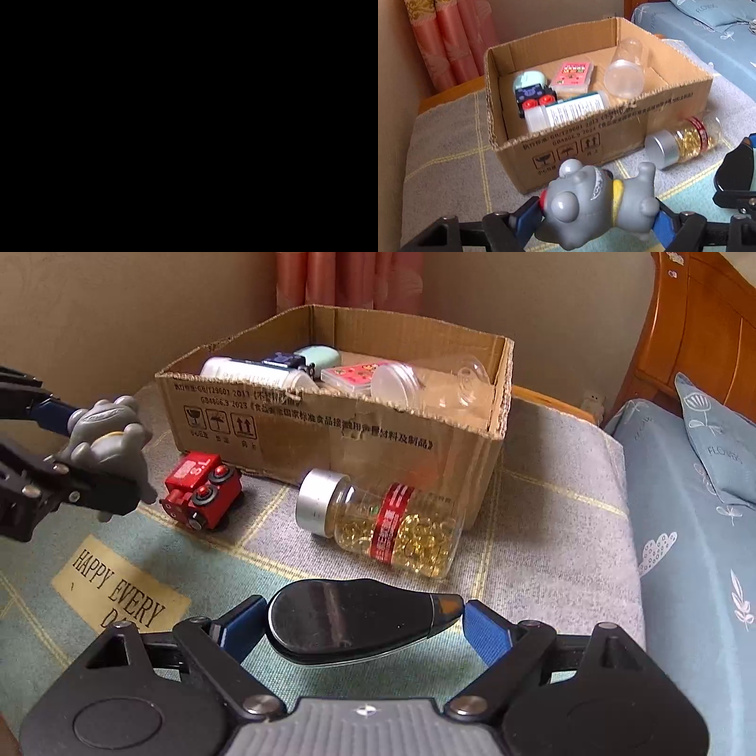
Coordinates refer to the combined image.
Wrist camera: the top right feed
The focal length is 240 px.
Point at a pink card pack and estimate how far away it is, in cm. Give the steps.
Position in the image: (572, 75)
Edges: (554, 76), (590, 76)
Size in the image = 590 - 554 = 36 px
True size ~ 5.5 cm
Depth = focal length * true size / size in the image = 240 * 5.5 / 36 = 36.7 cm
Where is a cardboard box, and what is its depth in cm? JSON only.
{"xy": [566, 150], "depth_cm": 22.8}
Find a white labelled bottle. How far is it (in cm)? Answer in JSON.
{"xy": [566, 113], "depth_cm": 22.3}
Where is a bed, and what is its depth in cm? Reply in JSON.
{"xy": [726, 35], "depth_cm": 81.3}
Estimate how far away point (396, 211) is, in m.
0.241
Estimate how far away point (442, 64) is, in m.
0.452
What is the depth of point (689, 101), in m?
0.260
